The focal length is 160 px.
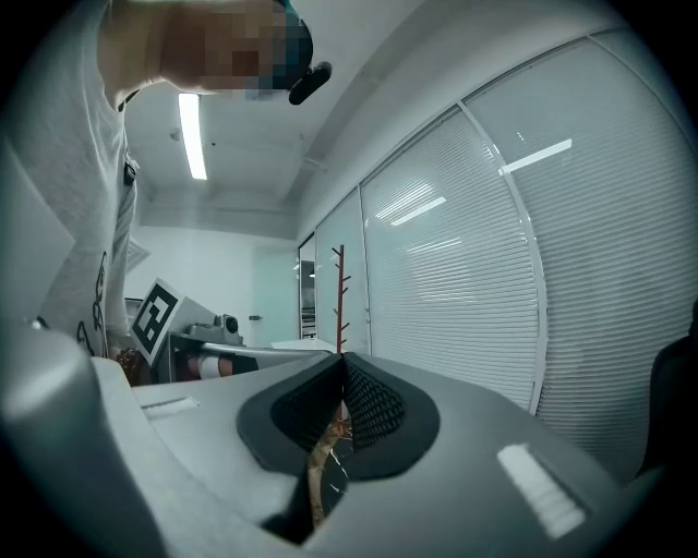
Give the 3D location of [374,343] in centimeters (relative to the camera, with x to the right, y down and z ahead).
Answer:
(22.5, 57.4, 135.8)

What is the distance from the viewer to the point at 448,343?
0.829 meters

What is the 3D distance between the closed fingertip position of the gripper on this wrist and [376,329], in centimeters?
132.3

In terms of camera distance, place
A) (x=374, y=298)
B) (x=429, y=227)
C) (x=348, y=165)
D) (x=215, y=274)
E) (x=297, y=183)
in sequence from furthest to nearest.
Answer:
1. (x=297, y=183)
2. (x=215, y=274)
3. (x=348, y=165)
4. (x=374, y=298)
5. (x=429, y=227)

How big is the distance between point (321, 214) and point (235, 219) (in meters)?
2.056

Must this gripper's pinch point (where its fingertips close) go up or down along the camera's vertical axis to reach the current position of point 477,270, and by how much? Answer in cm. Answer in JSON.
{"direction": "up", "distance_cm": 8.8}

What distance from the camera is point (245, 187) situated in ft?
9.817

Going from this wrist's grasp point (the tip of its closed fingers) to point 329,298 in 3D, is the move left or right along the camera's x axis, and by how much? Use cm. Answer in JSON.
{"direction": "left", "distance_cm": 23.3}

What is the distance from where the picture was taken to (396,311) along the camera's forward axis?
1.185 meters

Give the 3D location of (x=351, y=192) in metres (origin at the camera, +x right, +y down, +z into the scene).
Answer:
(0.037, -0.980, 1.770)

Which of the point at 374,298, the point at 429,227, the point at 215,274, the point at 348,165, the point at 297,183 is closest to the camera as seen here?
the point at 429,227

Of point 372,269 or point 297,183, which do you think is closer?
point 372,269

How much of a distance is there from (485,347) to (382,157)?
1.636m

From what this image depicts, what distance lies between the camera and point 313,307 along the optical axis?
3.617 metres

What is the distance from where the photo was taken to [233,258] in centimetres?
291.4

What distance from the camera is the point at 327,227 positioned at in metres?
2.299

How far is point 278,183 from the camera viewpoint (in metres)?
3.047

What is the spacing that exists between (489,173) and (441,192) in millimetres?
313

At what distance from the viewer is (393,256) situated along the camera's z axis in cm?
124.0

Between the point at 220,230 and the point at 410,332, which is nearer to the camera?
the point at 410,332

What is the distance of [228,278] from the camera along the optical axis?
281.6 centimetres

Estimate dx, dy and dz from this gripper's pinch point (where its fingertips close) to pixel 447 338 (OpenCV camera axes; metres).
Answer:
(0.579, 0.299, 0.732)

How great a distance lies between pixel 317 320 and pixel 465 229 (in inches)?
85.59

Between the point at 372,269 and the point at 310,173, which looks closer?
the point at 372,269

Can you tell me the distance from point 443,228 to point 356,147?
1623 mm

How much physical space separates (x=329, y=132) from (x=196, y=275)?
11.287 ft

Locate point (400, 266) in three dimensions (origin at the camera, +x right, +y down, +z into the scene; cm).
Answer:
(38.3, -8.1, 117.6)
